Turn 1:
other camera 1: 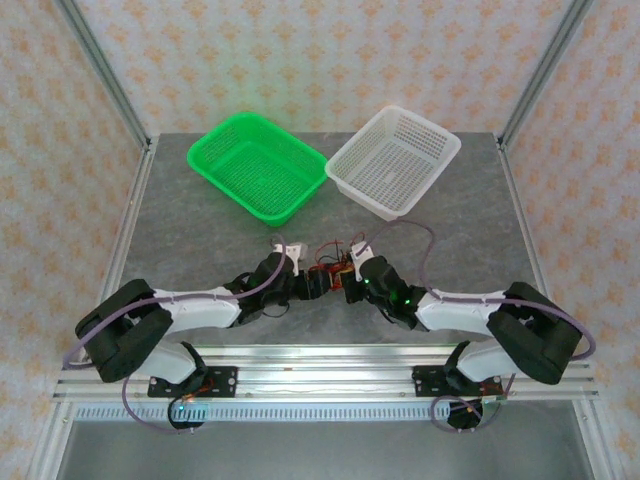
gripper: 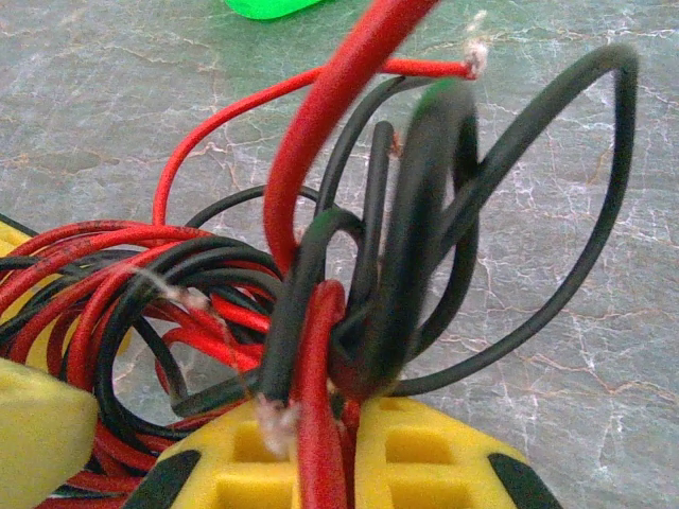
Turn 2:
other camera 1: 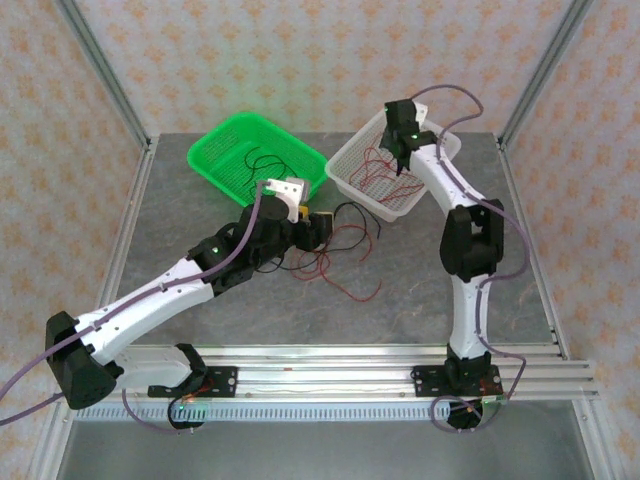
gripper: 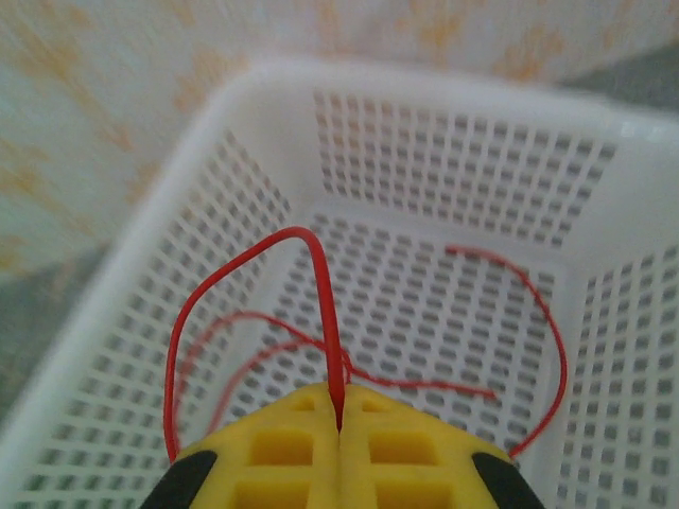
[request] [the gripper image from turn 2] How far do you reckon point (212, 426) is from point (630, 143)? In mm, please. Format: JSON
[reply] {"answer_mm": 274}
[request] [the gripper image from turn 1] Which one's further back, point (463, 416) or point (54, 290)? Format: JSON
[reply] {"answer": "point (463, 416)"}
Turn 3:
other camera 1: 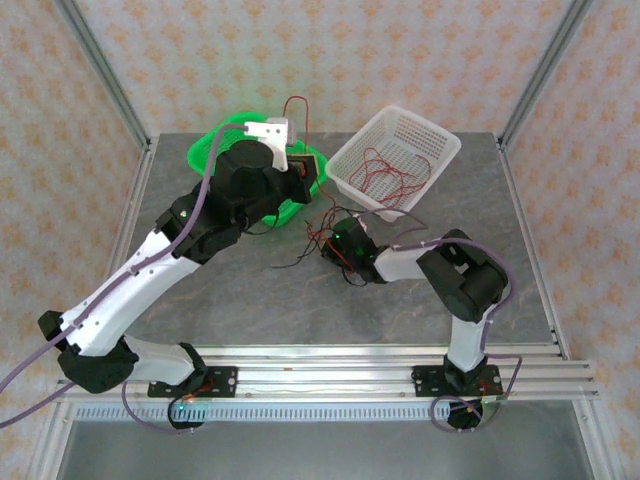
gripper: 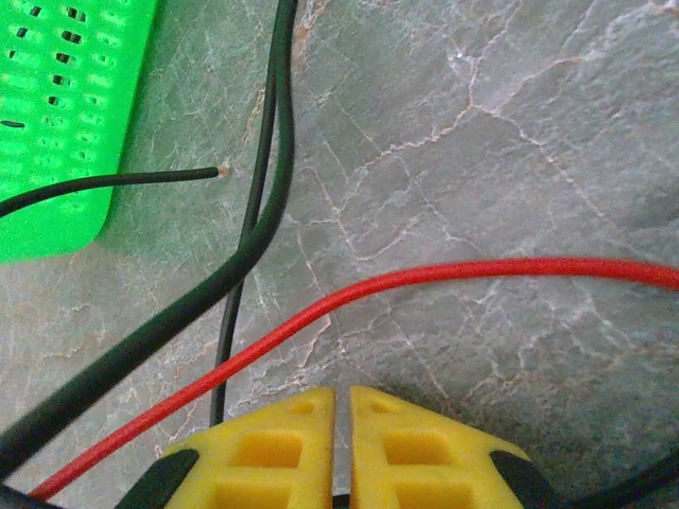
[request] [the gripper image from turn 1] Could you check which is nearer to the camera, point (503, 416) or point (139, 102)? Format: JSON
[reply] {"answer": "point (503, 416)"}
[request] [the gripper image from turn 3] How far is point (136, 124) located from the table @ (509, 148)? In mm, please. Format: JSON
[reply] {"answer_mm": 157}
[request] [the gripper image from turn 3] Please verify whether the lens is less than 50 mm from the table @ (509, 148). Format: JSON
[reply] {"answer": false}
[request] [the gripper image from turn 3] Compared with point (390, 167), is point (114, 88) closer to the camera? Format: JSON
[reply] {"answer": false}
